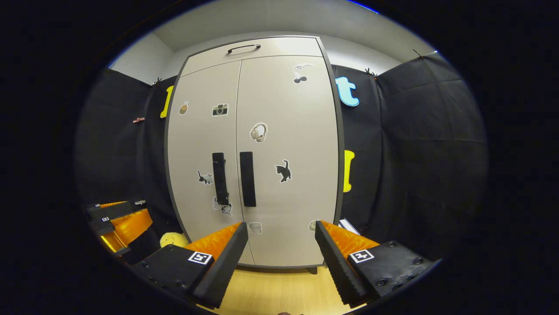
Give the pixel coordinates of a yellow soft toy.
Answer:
(174, 239)

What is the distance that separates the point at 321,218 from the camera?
1.099ft

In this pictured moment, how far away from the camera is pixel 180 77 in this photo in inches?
12.54

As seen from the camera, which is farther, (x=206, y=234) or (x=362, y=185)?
(x=362, y=185)

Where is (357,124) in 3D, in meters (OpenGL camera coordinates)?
(0.504, 0.276, -0.795)

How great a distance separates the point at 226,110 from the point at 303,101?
0.640 feet

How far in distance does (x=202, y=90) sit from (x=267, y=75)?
19.6 cm

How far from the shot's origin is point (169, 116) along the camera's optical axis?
1.070ft

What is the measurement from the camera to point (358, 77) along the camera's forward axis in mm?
751

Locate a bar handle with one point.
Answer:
(243, 47)

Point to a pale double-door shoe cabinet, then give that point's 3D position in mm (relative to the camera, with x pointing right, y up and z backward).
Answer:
[270,110], at (-23, 139, -317)

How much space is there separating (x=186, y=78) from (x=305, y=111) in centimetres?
43.0

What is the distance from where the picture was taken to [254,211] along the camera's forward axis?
34.4 cm

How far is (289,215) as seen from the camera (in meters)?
0.340

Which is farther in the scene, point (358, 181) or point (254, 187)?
point (358, 181)

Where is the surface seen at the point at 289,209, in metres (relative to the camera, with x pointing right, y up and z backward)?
(0.023, -0.140, -0.338)

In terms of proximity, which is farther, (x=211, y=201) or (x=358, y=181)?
(x=358, y=181)

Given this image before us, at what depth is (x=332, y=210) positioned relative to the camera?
12.95 inches

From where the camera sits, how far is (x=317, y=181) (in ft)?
1.066

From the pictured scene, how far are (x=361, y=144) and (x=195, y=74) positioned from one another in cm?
97.6
